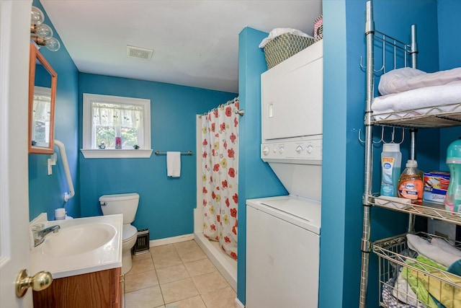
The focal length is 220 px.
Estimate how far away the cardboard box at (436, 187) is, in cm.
86.9
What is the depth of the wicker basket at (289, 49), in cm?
149.6
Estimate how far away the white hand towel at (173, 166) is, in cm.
302.3
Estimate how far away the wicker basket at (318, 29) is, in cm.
135.0
